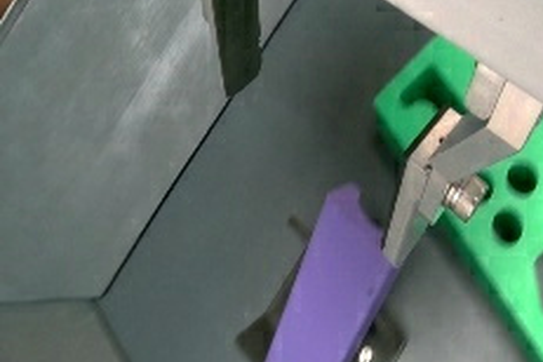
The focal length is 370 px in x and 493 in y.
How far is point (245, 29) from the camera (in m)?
0.147
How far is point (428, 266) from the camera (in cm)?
34.3
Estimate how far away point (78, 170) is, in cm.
41.5
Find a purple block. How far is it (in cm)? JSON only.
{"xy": [346, 278], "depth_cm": 25.8}
